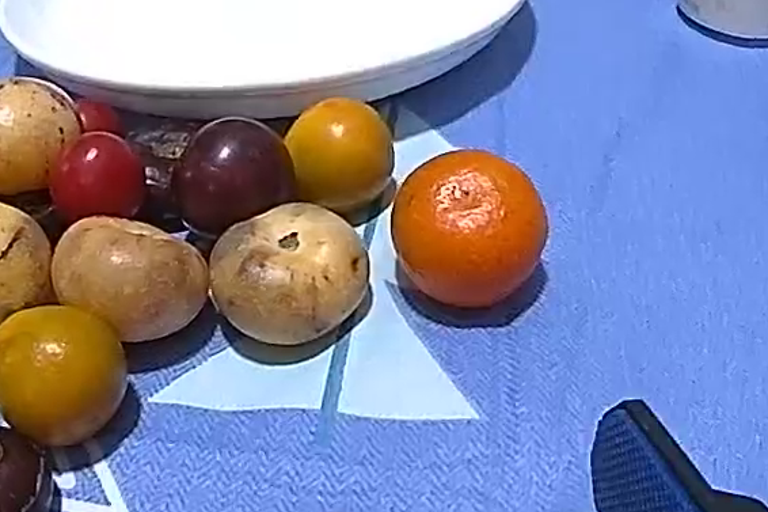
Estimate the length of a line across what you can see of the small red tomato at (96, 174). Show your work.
Physical size ≈ 2.9 cm
Endpoints: (50, 178), (142, 172)
Size in the image = sqrt((142 - 50)^2 + (178 - 172)^2) = 92 px
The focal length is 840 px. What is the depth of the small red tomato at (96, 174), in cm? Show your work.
Depth = focal length * physical size / size in the image = 840 * 2.9 / 92 = 26.5 cm
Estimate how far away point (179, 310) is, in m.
0.228
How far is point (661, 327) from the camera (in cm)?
22.5
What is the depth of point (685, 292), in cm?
23.4
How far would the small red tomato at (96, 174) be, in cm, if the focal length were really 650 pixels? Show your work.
Depth = focal length * physical size / size in the image = 650 * 2.9 / 92 = 20.5 cm
